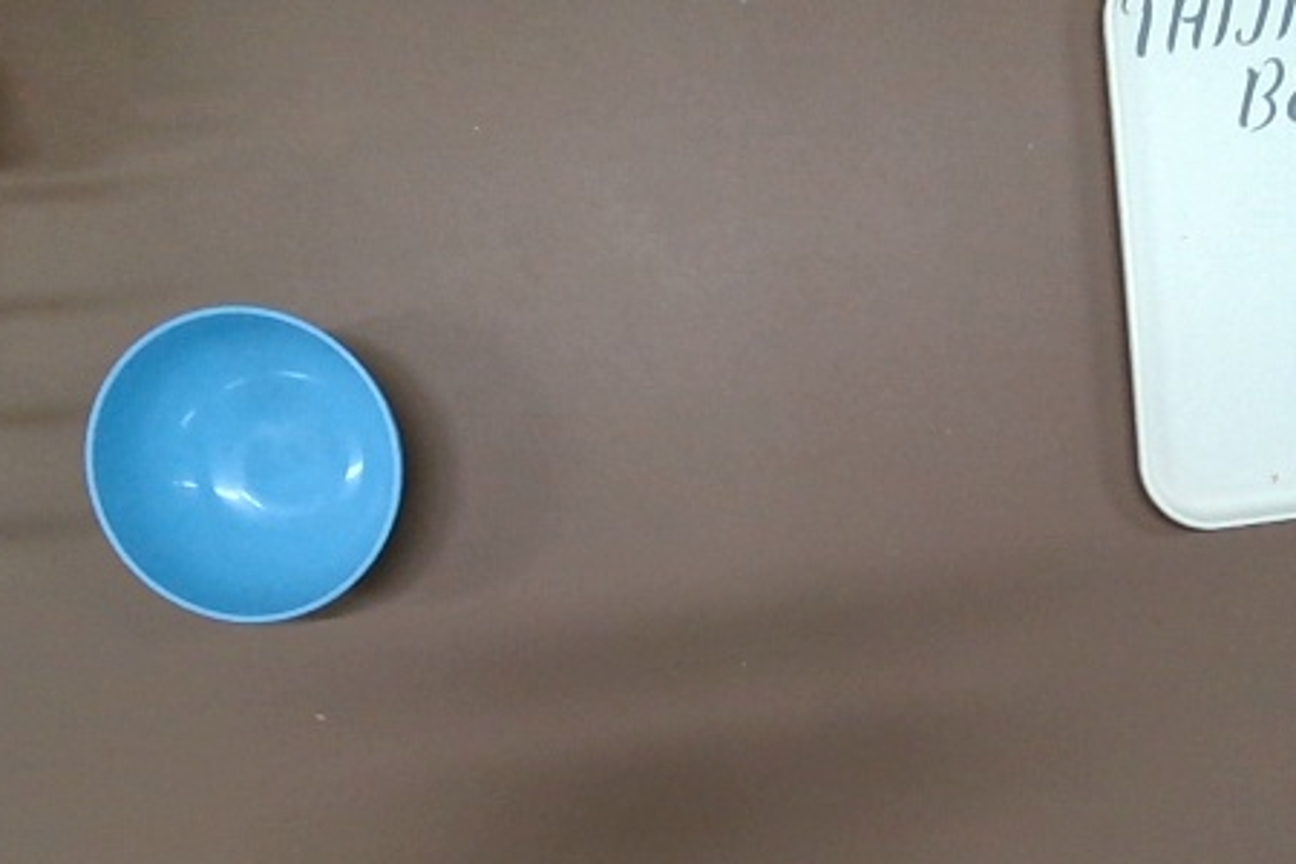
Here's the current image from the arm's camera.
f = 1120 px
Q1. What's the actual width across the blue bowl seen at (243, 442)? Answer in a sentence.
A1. The width of the blue bowl seen at (243, 442) is 13.3 centimeters.

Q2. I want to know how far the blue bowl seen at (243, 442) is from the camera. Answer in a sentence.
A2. From the viewpoint of this photo, the blue bowl seen at (243, 442) is 51.1 centimeters away.

